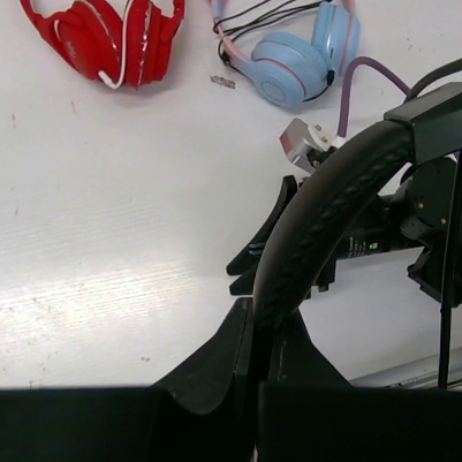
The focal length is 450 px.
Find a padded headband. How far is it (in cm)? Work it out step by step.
Pixel: (342, 187)
Edge pixels: (253, 307), (394, 122)
Size in the image = √((394 − 253)² + (307 − 122)²) = 233 px
Actual size ≈ 5.6 cm
Distance from the camera = focal length × actual size / size in the image = 450 × 5.6 / 233 = 10.8 cm
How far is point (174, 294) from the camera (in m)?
0.509
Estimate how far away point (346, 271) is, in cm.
55.1
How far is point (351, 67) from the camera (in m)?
0.578
